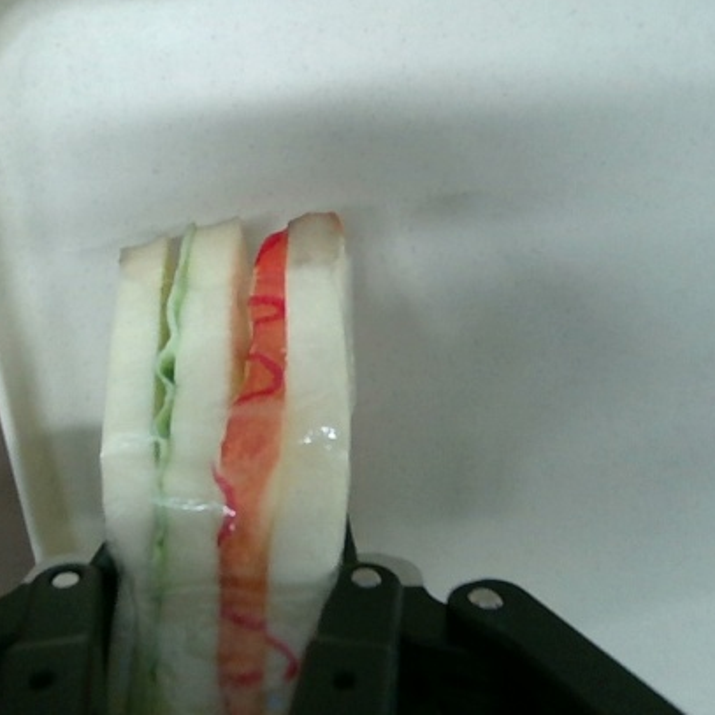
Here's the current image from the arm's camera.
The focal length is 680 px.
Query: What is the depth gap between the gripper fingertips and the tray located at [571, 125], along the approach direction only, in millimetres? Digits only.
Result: 19
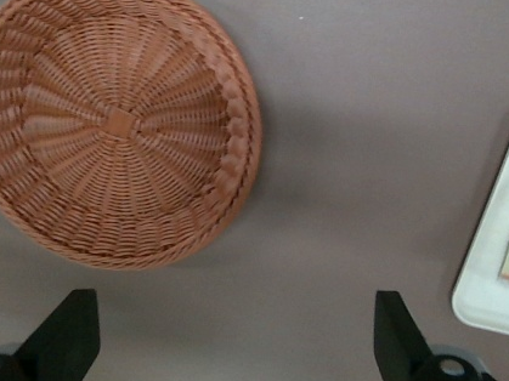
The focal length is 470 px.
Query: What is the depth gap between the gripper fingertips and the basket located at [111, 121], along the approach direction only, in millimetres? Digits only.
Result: 334
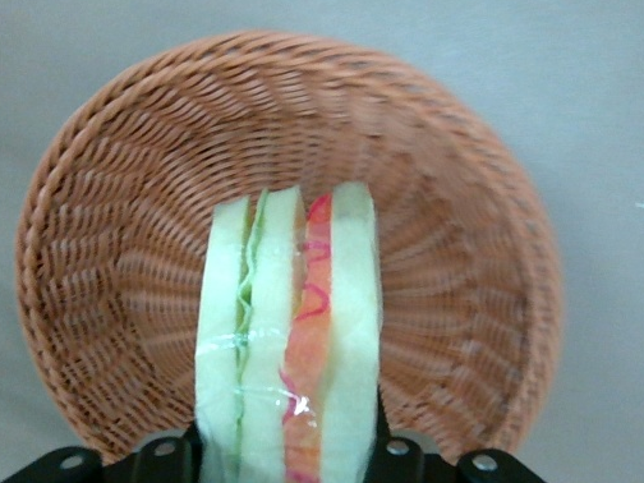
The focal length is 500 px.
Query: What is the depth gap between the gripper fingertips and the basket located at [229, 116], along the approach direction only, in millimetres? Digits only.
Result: 126
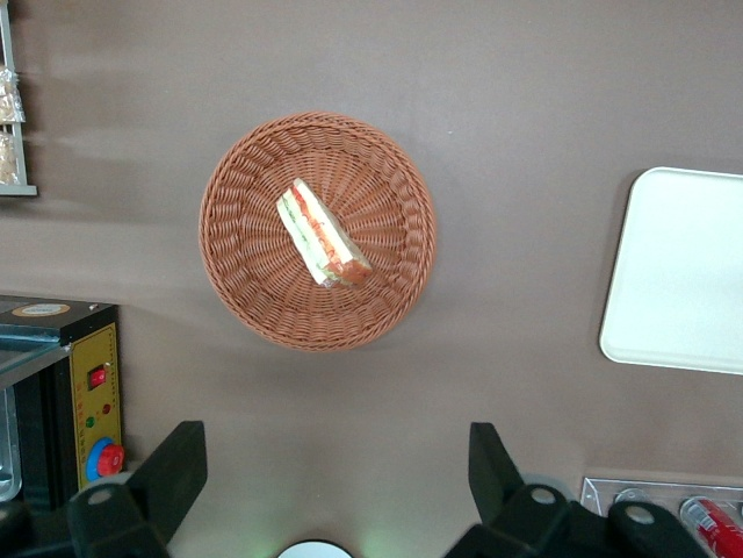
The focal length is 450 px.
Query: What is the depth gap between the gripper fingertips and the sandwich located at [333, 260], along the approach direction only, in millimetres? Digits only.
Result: 334
